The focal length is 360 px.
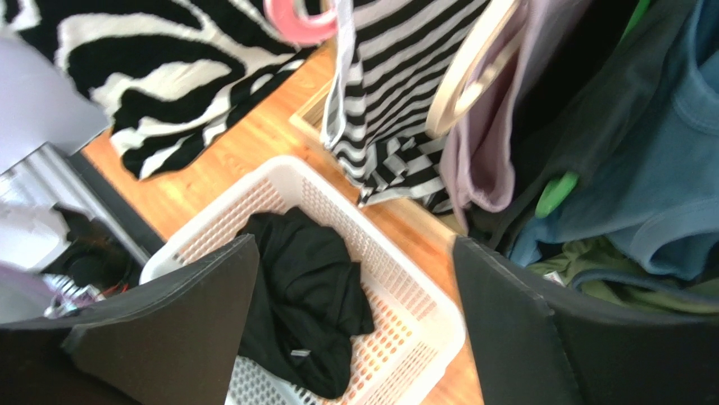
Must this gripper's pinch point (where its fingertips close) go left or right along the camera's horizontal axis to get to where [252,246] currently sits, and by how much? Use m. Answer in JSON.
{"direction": "left", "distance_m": 0.040}

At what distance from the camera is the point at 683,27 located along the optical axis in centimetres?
25.8

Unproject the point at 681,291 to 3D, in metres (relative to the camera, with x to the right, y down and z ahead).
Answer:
(0.240, 0.066, 0.263)

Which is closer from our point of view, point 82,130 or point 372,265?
point 372,265

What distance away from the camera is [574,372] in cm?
6.6

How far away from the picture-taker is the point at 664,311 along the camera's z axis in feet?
0.971

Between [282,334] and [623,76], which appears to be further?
[282,334]

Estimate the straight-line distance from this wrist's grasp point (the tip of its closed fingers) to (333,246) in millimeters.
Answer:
329

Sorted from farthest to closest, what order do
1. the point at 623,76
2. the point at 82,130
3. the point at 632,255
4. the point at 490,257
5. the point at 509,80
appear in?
the point at 82,130 > the point at 632,255 > the point at 509,80 > the point at 623,76 > the point at 490,257

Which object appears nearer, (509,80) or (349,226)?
(509,80)

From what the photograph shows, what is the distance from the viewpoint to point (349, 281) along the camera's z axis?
0.479 m

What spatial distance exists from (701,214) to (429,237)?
0.352 m

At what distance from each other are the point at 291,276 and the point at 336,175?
0.664 feet

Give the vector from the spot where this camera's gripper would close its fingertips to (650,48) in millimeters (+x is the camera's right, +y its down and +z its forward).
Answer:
(130, -84, 8)

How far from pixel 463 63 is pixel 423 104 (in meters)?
0.360

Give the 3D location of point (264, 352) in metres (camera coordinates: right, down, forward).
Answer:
(-0.114, 0.191, 0.455)

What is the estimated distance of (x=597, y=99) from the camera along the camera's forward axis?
0.545ft

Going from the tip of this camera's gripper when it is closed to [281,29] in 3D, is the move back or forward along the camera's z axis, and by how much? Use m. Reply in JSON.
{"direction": "forward", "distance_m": 0.070}

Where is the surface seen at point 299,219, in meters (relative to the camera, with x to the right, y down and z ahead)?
(-0.080, 0.026, 0.519)

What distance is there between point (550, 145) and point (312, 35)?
0.576 feet

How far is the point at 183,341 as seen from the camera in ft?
0.288

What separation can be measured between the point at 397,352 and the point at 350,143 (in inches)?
11.79

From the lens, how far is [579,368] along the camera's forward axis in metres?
0.064

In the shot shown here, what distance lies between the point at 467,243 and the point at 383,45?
221 mm

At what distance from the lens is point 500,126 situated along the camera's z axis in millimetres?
271

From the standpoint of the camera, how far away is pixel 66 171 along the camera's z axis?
64.9 cm

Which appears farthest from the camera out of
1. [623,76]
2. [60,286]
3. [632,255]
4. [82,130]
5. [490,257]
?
[82,130]
